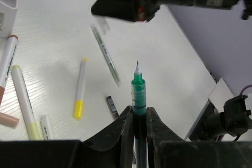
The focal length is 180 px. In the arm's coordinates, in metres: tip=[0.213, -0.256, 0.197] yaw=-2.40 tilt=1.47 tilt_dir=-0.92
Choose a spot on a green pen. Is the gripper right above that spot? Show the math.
Green pen: pixel (139, 90)
Going straight down, the gripper lands at: (68, 151)
Offset right in the image ≈ -0.021 m, after correcting for the viewing angle (in raw pixels, the point is right of the landing spot)
Offset up in the image ≈ -0.002 m
Image right, in the arm's axes = (cos(yaw), sin(yaw)) = (cos(-2.40), sin(-2.40)) = (-0.737, -0.675)
Image up, in the arm's axes = (-sin(yaw), cos(yaw)) = (0.675, -0.737)
Move = offset right · image right + offset up · image up = -0.021 · (-0.737, -0.675) + (-0.002) · (0.675, -0.737) = (0.014, 0.016) m
Target = tip + move = (0.213, -0.256) + (0.014, 0.016) = (0.227, -0.240) m
Length of the move = √(0.014² + 0.016²) = 0.021 m
Lined up (within 0.02 m)? 0.021 ≥ 0.02, so no
